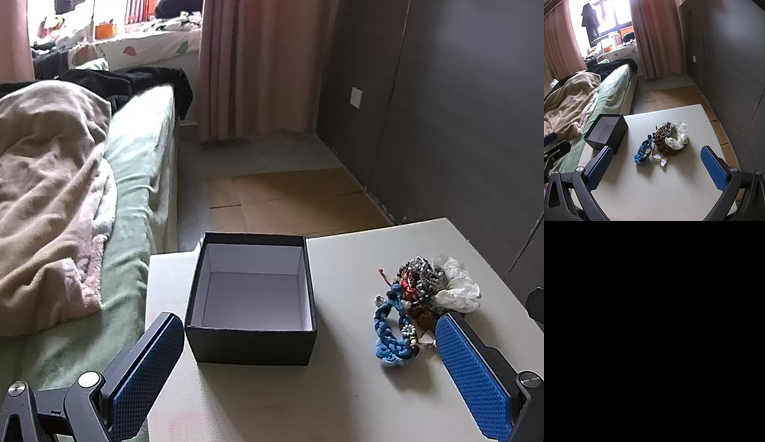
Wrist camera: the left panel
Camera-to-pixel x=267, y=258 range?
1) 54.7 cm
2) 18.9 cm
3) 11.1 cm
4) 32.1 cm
4
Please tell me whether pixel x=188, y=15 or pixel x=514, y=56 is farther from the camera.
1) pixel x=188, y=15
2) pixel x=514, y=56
1
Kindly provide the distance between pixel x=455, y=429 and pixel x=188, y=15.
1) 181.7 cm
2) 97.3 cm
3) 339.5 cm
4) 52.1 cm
1
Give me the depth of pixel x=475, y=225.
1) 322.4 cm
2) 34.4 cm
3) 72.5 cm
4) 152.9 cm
3
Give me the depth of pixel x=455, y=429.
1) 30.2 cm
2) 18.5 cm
2
